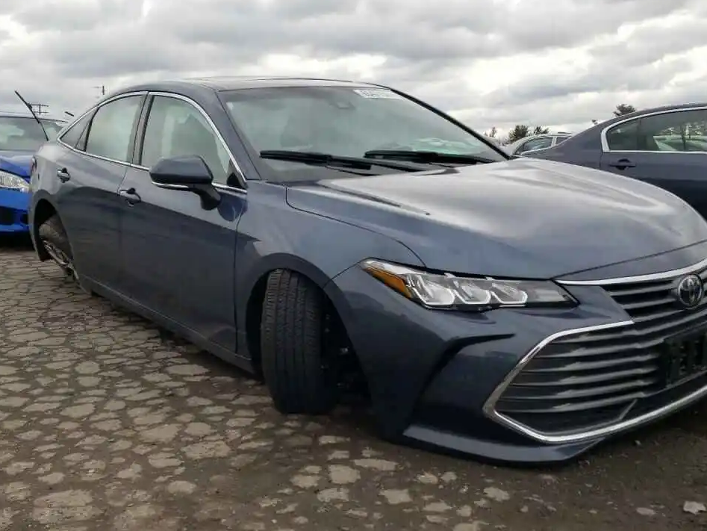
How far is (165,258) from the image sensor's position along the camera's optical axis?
13.2 ft

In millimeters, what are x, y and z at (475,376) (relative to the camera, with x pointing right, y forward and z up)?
(396, 2710, -360)

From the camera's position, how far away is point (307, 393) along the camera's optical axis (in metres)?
3.20

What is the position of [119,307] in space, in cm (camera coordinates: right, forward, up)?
(-151, 535, -27)

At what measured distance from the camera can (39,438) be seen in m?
3.30

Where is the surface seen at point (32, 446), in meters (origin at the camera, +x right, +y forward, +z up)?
(-1.25, 3.21, -0.70)

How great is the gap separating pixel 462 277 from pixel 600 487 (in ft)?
2.76

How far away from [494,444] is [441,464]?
261mm

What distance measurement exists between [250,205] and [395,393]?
1.08 m

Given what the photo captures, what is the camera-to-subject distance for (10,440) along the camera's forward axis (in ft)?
10.7

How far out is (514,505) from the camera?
2.65 metres

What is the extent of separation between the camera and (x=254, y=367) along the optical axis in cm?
357

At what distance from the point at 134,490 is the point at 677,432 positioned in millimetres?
2033

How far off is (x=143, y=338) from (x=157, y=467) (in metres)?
1.90

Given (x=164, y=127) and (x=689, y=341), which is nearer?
(x=689, y=341)

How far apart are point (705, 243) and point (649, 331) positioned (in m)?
0.70

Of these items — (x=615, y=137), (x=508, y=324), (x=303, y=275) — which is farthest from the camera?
(x=615, y=137)

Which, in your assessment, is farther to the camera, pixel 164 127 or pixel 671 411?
pixel 164 127

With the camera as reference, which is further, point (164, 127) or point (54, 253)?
point (54, 253)

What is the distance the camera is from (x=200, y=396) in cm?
379

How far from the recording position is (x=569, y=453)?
2757 mm

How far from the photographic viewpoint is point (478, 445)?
280cm

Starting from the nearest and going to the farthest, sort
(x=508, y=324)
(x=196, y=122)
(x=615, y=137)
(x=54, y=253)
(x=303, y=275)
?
(x=508, y=324), (x=303, y=275), (x=196, y=122), (x=54, y=253), (x=615, y=137)
